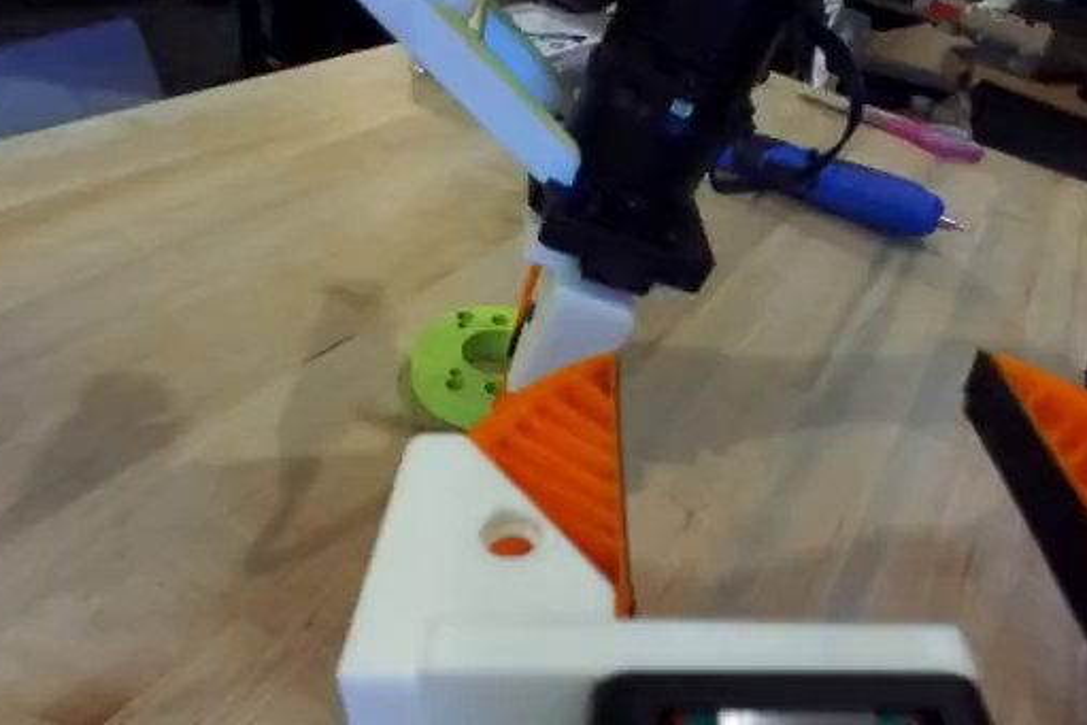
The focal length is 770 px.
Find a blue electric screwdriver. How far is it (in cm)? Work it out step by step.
Location: (862, 194)
Endpoints: (834, 214), (848, 162)
Size in the image = √((848 - 834)² + (214 - 162)²) = 54 px
Actual size ≈ 4.3 cm
Depth = focal length × actual size / size in the image = 770 × 4.3 / 54 = 61.3 cm
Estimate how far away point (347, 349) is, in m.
0.421
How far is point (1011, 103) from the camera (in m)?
1.718
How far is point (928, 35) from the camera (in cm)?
156.3
